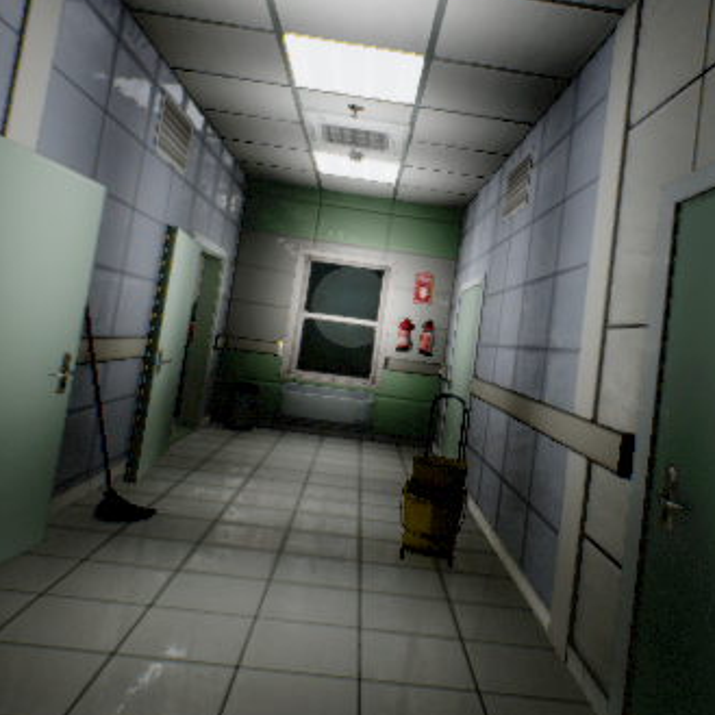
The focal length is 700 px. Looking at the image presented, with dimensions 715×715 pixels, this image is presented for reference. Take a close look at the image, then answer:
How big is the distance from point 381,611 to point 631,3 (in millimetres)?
3414

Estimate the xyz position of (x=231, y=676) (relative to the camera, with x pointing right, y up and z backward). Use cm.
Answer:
(-48, -124, -297)

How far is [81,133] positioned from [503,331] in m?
3.51

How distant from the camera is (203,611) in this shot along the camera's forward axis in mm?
3550

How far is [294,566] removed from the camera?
4.33 m

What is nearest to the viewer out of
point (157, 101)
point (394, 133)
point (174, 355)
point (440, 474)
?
point (440, 474)

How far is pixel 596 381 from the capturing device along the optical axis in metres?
3.35

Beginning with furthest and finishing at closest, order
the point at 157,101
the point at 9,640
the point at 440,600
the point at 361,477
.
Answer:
the point at 361,477, the point at 157,101, the point at 440,600, the point at 9,640

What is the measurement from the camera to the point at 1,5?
312 cm

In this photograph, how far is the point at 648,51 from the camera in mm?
3127

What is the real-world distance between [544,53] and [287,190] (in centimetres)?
577

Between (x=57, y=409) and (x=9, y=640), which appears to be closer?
(x=9, y=640)

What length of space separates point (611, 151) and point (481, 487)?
11.0ft

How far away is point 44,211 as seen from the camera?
352cm

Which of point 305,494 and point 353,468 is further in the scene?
point 353,468

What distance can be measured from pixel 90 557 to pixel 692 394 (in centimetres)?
327

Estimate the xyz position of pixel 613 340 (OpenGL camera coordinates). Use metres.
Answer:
(1.23, 0.09, -3.23)

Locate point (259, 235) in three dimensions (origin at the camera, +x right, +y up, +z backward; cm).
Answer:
(-129, 170, -945)

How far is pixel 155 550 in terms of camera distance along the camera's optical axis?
4316mm

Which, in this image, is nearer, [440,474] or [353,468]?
[440,474]

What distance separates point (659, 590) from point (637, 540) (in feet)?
0.76

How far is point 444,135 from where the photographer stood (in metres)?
6.10

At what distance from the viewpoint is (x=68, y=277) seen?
3.87 m
